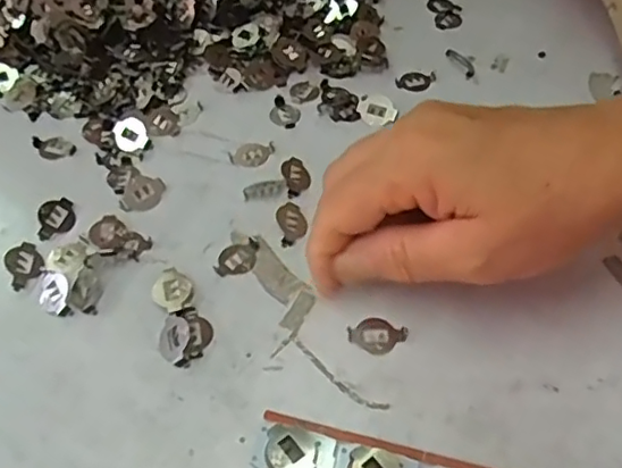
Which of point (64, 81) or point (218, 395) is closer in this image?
point (218, 395)

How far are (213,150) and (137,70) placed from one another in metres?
0.073

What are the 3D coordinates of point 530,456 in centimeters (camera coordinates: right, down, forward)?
(7.9, 8.0, 23.4)

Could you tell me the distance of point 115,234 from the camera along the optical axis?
29.4cm

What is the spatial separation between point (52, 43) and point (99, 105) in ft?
0.184

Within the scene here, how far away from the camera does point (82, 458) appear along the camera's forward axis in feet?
0.771

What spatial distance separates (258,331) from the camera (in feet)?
0.877

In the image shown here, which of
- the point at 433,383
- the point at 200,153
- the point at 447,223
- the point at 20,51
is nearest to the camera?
the point at 447,223

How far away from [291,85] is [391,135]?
0.140m

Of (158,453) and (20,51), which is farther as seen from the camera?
(20,51)

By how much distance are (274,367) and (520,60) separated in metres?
0.233

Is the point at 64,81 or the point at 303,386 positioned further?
the point at 64,81

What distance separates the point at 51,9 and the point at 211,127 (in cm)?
12.4

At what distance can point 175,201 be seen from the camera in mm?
310

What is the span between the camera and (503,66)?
366 millimetres

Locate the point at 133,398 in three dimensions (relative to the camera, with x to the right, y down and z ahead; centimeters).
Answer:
(-6.8, 6.3, 25.0)

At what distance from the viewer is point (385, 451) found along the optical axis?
231 mm

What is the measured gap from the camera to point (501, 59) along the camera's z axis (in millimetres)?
369

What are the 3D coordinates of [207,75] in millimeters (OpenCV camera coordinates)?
(-58, -88, 361)

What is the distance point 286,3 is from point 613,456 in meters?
0.286

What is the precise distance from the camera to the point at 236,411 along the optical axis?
0.809 ft

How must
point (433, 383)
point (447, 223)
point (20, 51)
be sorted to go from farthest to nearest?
point (20, 51) > point (433, 383) > point (447, 223)

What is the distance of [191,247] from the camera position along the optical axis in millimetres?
294
